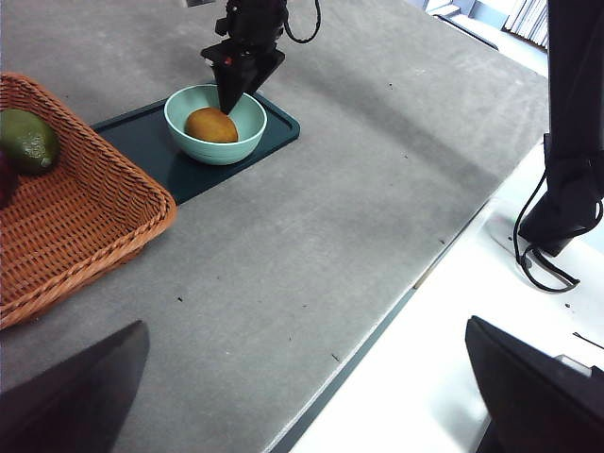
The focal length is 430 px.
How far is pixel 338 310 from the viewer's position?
1.443 ft

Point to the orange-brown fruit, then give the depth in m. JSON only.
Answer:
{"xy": [210, 124], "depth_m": 0.520}

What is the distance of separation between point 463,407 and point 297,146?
1.249 ft

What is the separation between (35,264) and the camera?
394mm

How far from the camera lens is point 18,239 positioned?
16.03 inches

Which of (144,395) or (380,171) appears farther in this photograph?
(380,171)

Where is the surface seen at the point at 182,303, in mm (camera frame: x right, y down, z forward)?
(-121, 73, 409)

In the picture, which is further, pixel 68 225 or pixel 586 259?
pixel 586 259

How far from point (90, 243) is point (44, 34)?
1.411ft

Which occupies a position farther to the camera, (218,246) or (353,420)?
(218,246)

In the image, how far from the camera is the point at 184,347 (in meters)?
0.38

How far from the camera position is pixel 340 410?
0.37 meters

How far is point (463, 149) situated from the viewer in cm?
68.1

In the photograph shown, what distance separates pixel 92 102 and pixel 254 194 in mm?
259

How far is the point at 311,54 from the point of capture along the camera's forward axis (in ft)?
2.56

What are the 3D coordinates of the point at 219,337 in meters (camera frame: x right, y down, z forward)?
(-0.083, 0.102, 0.395)

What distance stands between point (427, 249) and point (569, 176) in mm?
171

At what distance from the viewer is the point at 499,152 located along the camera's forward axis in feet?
2.28
